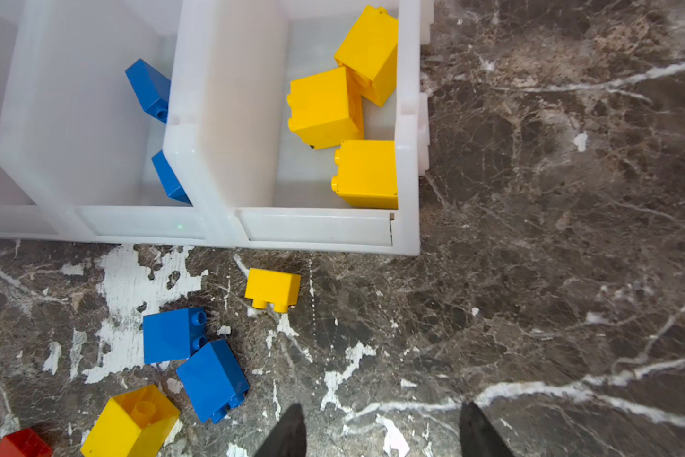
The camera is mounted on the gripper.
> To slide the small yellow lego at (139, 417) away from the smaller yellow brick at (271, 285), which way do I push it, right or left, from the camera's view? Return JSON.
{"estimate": "left"}
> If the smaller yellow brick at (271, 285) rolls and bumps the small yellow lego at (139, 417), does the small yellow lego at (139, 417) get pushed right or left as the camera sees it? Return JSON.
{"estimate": "left"}
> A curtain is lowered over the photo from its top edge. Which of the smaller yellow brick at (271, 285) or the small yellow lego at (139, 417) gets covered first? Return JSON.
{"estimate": "the smaller yellow brick"}
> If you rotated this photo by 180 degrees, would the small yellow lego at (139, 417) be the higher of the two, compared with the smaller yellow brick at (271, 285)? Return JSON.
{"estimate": "yes"}
